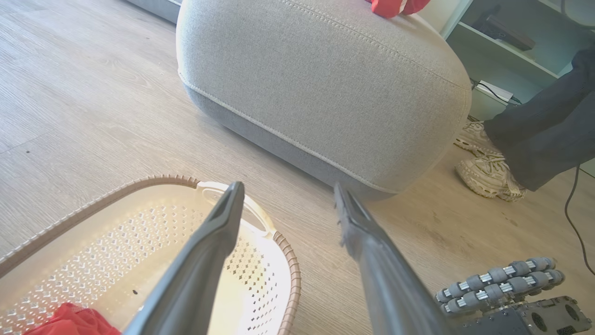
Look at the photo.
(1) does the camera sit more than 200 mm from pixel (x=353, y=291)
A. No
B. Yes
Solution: B
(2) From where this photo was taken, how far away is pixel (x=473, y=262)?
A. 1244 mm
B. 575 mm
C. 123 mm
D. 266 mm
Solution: B
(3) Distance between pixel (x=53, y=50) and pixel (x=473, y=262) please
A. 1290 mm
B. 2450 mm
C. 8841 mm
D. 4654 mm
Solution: A
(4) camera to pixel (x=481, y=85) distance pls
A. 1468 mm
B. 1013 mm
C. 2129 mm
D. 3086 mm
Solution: A
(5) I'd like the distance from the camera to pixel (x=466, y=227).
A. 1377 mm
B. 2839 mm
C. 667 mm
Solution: C
